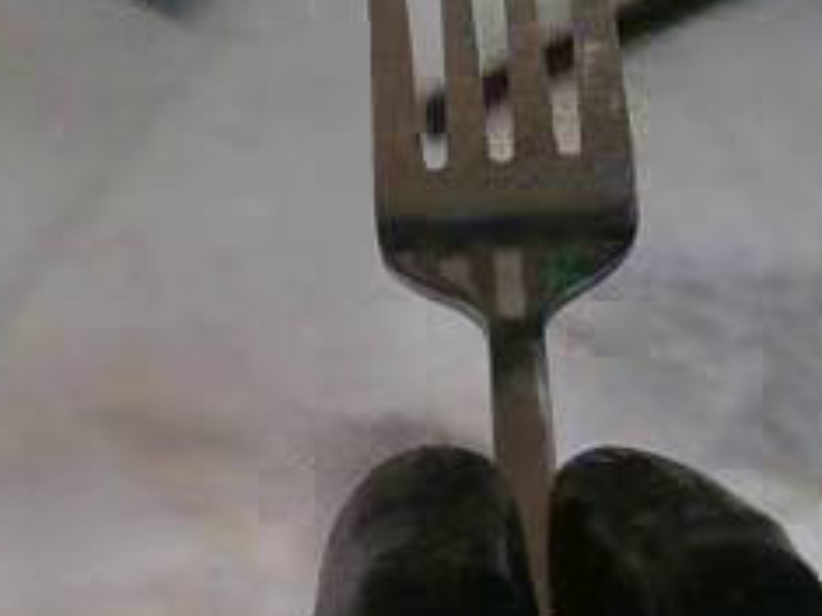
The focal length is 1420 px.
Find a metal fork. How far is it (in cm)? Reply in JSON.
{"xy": [498, 236], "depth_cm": 12.2}
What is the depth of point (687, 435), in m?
0.660
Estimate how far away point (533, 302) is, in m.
0.121
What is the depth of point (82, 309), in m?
0.647
